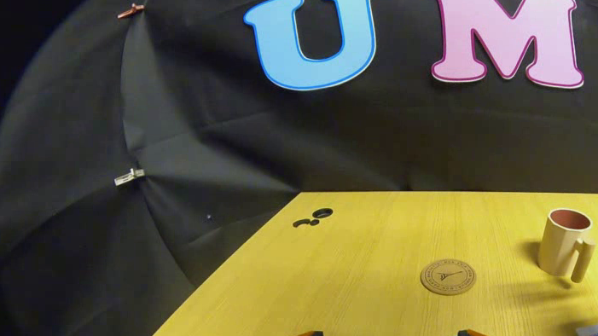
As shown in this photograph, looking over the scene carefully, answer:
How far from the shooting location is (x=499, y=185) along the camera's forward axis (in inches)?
21.98

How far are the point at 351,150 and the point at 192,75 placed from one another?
1.818 feet

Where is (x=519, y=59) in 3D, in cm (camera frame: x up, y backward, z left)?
(30.7, -41.2, -43.5)

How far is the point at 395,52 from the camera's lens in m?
0.529

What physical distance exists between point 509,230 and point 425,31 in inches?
20.06

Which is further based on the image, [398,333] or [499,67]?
[499,67]

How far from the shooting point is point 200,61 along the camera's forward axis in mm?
731

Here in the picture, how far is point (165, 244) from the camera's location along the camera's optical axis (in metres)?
0.741

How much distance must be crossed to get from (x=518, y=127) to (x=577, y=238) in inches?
14.56

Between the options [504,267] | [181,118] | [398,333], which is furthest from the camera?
[181,118]

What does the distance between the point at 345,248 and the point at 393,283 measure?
0.464ft

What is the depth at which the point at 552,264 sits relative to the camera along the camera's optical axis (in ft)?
0.810

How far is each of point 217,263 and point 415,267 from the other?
0.615m

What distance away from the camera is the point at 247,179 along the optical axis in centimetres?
79.6

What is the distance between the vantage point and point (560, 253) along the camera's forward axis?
237 mm

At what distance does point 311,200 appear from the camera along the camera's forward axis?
74.7 centimetres

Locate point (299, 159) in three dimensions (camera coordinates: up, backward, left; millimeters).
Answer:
(25, -751, 1)

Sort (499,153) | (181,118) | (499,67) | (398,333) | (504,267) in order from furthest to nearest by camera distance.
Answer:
(181,118) → (499,153) → (499,67) → (504,267) → (398,333)

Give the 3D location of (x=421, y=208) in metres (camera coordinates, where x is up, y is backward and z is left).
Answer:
(-0.102, -0.570, -0.278)

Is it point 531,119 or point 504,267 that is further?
point 531,119

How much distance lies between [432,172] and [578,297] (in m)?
0.486

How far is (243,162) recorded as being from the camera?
0.794m

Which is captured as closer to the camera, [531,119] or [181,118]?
[531,119]
